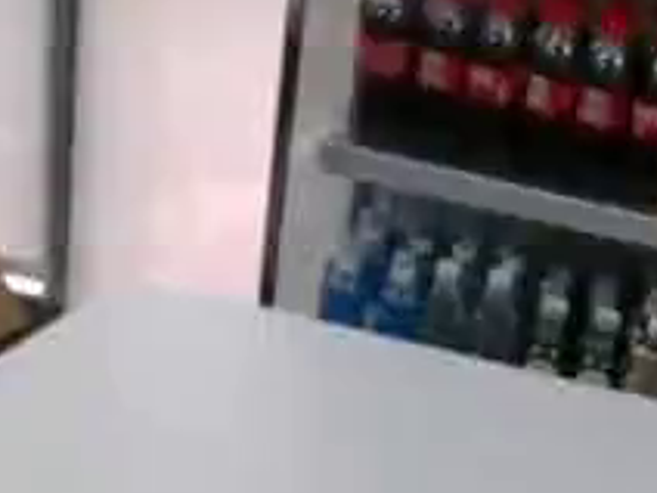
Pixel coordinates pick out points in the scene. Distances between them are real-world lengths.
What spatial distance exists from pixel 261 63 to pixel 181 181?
29.3cm

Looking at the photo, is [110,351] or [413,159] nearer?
[110,351]

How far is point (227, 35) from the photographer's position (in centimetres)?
208.0

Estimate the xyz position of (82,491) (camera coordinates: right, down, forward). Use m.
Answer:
(-0.100, 0.104, 0.456)

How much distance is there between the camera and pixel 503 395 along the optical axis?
589 millimetres

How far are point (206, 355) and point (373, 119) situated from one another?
85.7 centimetres

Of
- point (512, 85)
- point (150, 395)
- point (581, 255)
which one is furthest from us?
point (581, 255)

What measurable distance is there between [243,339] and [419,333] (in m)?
0.825

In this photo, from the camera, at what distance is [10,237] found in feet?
7.612

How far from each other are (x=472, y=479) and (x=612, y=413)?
0.131 meters

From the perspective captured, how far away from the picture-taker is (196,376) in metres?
0.570

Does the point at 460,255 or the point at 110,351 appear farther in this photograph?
the point at 460,255

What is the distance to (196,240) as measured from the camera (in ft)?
7.257

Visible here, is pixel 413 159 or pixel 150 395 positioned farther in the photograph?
pixel 413 159

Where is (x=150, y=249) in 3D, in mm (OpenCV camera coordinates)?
(-343, 14, 2244)

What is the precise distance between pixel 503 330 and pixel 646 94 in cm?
36.5

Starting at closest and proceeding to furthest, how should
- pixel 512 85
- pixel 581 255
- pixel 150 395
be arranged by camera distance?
1. pixel 150 395
2. pixel 512 85
3. pixel 581 255

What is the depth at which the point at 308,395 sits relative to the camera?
564mm

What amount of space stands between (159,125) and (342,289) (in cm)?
85.0

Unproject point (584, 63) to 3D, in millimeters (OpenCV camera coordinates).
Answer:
(326, -234, 1304)

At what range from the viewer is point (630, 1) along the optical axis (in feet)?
4.834

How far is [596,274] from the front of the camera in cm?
153.2

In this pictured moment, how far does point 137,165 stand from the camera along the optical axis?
220.3 cm
